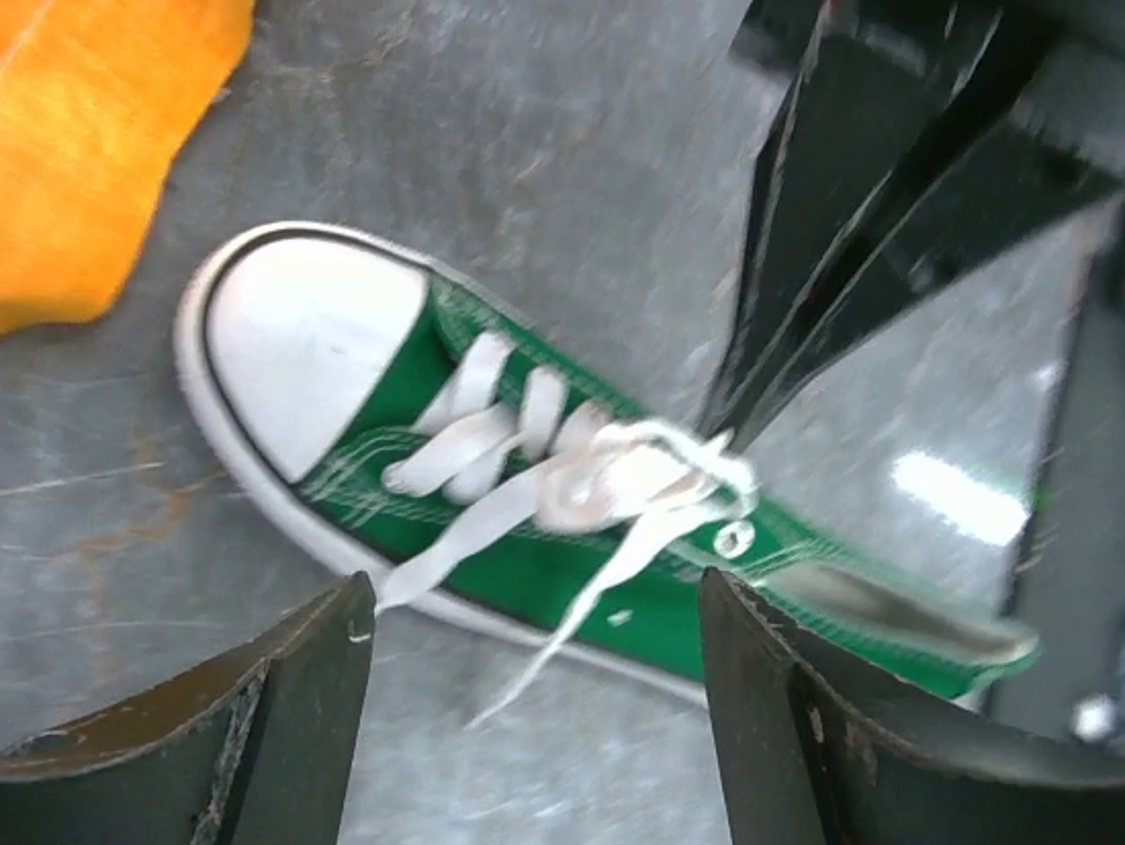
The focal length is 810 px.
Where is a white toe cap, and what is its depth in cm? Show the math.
Pixel: (311, 316)
Edge pixels: (239, 419), (355, 246)
Apparent span = sqrt((355 - 239)^2 + (419 - 246)^2) = 208 px
Real span ≈ 5.8 cm
Depth = focal length * real span / apparent span = 810 * 5.8 / 208 = 22.6 cm
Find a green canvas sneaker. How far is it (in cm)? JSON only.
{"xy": [416, 438], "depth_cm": 21.5}
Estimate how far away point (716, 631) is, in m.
0.137
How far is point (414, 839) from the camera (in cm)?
24.0
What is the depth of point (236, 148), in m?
0.257
